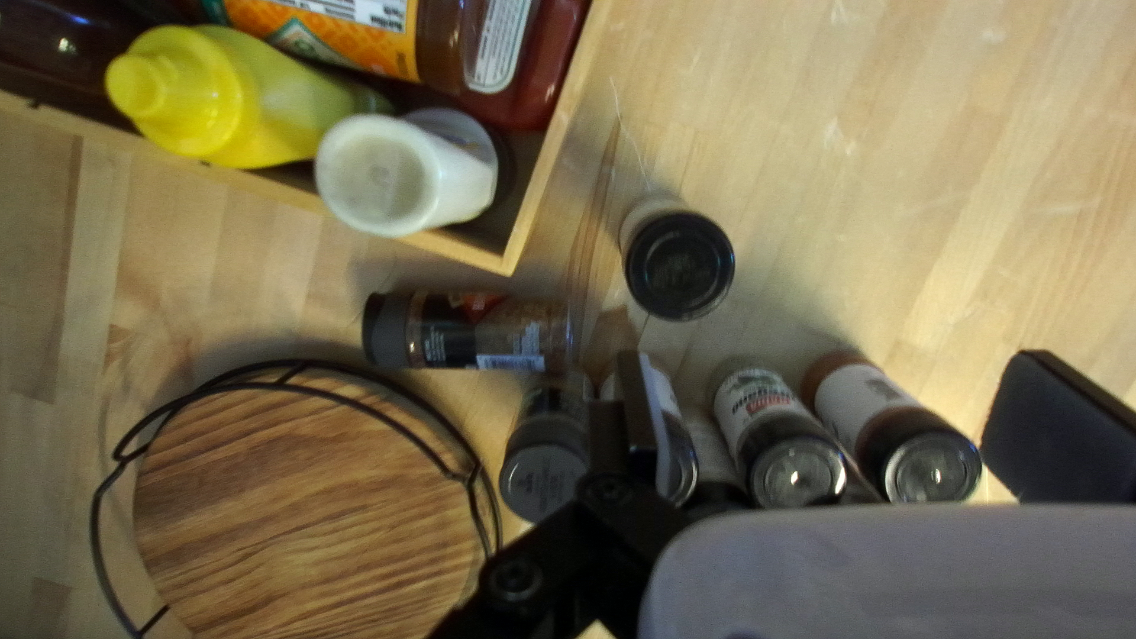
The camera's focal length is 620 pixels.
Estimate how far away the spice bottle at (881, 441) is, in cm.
28.8
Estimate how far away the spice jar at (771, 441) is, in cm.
27.9
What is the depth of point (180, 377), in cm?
39.0
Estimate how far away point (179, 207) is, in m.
0.360
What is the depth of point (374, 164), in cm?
20.6
